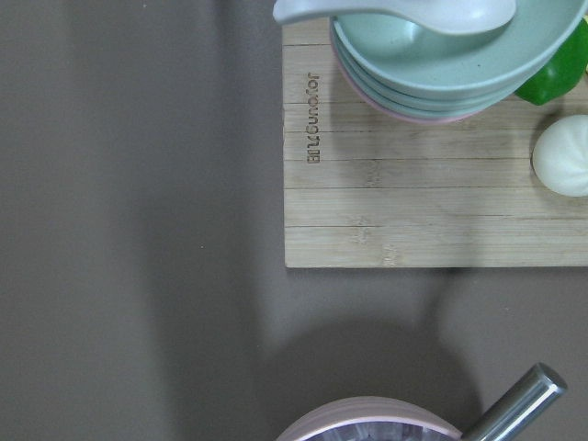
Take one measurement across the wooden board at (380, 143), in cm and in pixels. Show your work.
True size: about 19.6 cm
Edges: (284, 143), (534, 143)
Size in pixels = 534 - 284 = 250 px
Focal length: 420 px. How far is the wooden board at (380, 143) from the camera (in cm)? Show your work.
Depth = focal length * true size / size in pixels = 420 * 19.6 / 250 = 32.9 cm
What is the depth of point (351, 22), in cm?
25.3
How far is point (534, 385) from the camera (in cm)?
22.8
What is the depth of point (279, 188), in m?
0.35
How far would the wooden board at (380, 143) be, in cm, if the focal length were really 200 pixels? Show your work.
Depth = focal length * true size / size in pixels = 200 * 19.6 / 250 = 15.7 cm
